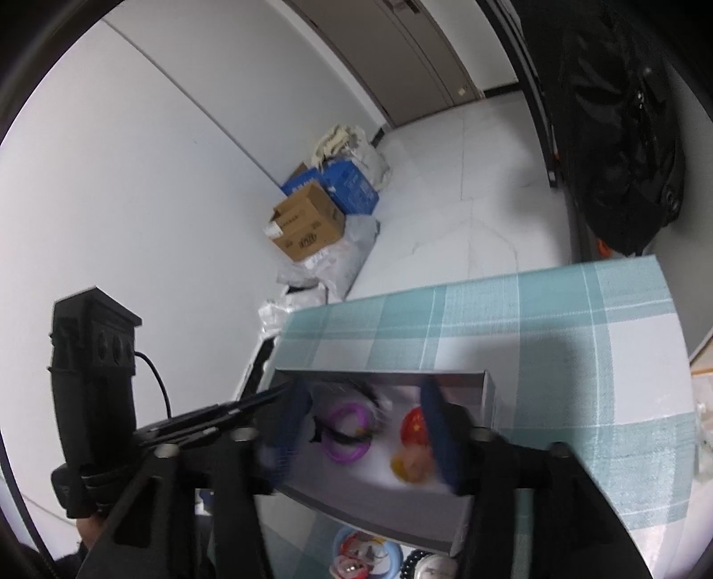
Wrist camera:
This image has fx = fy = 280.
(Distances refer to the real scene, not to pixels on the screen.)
point-to-point distance the spot at pixel [435, 119]–the spot at pixel [528, 120]	849 mm.
3D distance between the spot at pixel [381, 75] and the spot at pixel [180, 263]	2064 mm.
the spot at pixel [598, 267] distance from viewpoint	164 mm.
closer to camera (the spot at pixel [409, 474] vs the spot at pixel [528, 120])	The spot at pixel [409, 474].
depth of the spot at pixel [180, 263]	831 mm.
the spot at pixel [409, 474] distance from the spot at pixel [598, 267]	222 mm.
the spot at pixel [381, 75] depth value	1618 mm.
